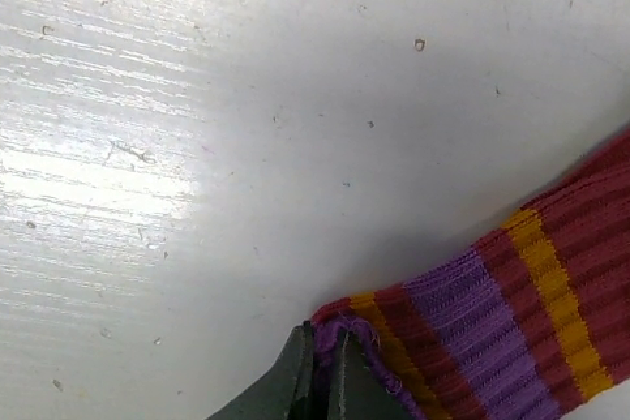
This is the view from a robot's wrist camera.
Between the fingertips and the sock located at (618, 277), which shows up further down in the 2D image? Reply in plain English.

In the 2D image, the fingertips appear further down.

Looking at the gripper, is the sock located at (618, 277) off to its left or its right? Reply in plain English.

To line up with the sock located at (618, 277), the gripper must shift right.

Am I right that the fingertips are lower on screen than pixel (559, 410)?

No.

